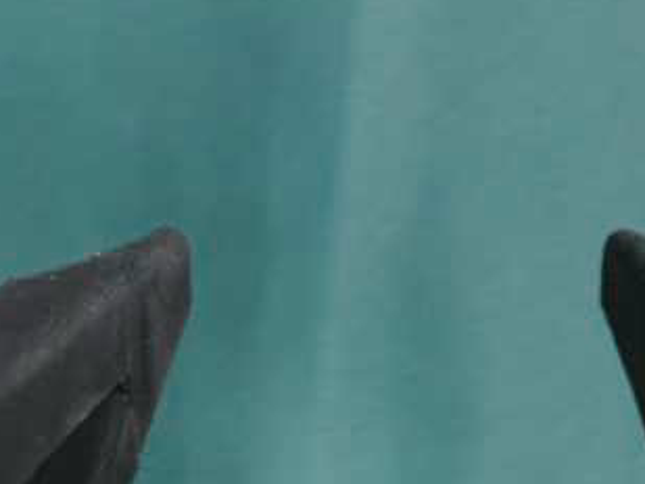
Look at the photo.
- shallower of the spot at pixel [625, 203] and the spot at pixel [28, 386]: The spot at pixel [28, 386]
- the spot at pixel [186, 380] z-depth: 20.0 cm
- distance from camera to the spot at pixel [604, 207]: 21.3 cm
- measured distance the spot at pixel [355, 464] to the spot at pixel [186, 380]: 2.9 cm
- the spot at pixel [535, 74] observed depth: 21.1 cm
